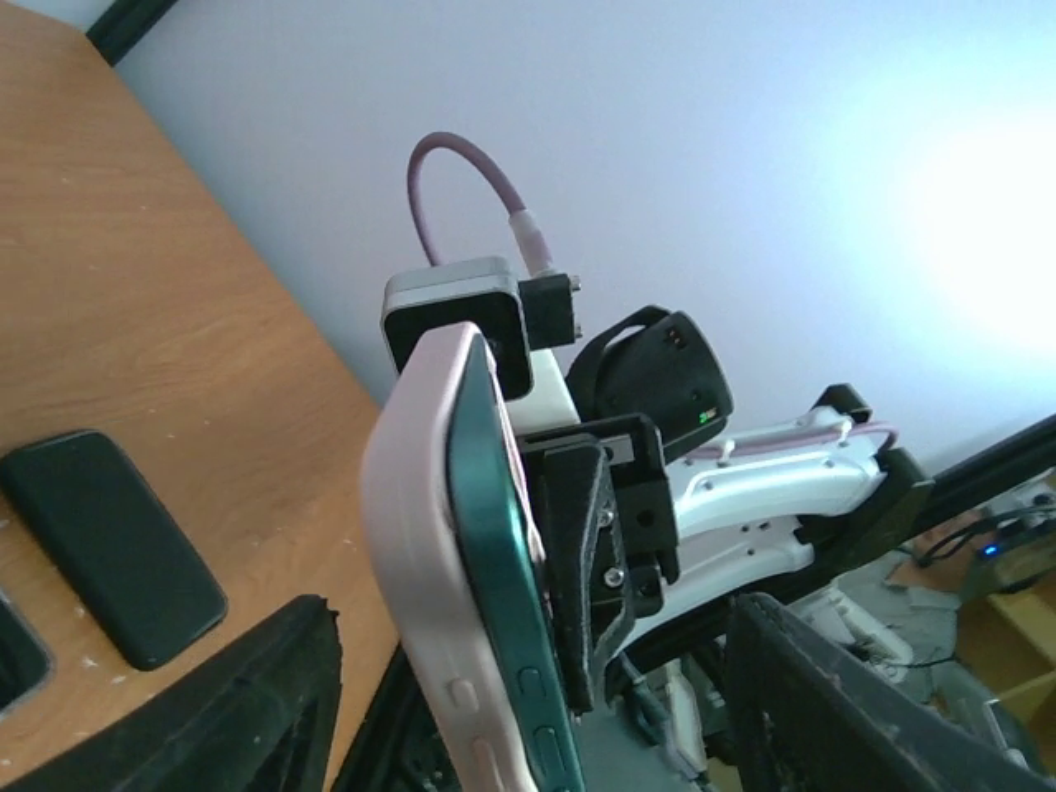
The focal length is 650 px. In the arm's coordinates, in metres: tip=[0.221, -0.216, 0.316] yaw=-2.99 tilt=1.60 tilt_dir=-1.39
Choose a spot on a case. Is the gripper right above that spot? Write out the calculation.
Case: pixel (416, 546)
Going straight down, the gripper lands at: (516, 643)
Offset right in the picture ≈ -0.023 m
Offset up in the picture ≈ -0.002 m
Picture right, in the arm's axes = (cos(yaw), sin(yaw)) = (cos(-2.99), sin(-2.99)) = (-0.989, -0.151)
Picture up, in the arm's axes = (-sin(yaw), cos(yaw)) = (0.151, -0.989)
Move = offset right × picture right + offset up × picture up = -0.023 × (-0.989, -0.151) + (-0.002) × (0.151, -0.989) = (0.022, 0.005) m
Goal = tip + move = (0.221, -0.216) + (0.022, 0.005) = (0.243, -0.211) m
Distance to move = √(0.022² + 0.005²) = 0.023 m
Lined up (within 0.02 m)? 0.023 ≥ 0.02, so no
